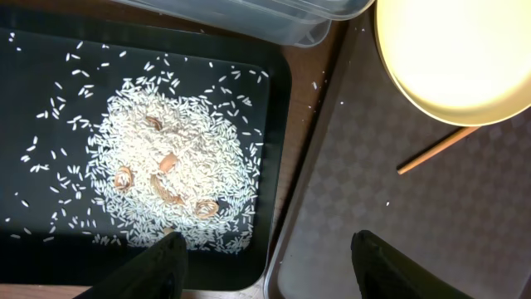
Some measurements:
- Relative to the TCP, is the black tray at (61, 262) off to the right? Reply YES or NO.
- NO.
- The yellow plate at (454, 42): how do the jaws need to move on all three axes to get there?
- 164 mm to the right, 54 mm up and 181 mm forward, relative to the hand.
- Along the direction of approach, how far does the black tray lie ahead of the tips?
- Looks like 85 mm.
- In the wrist-mounted camera's picture, how far above or below the tool's aim does the black tray appear?
- Move 107 mm down.
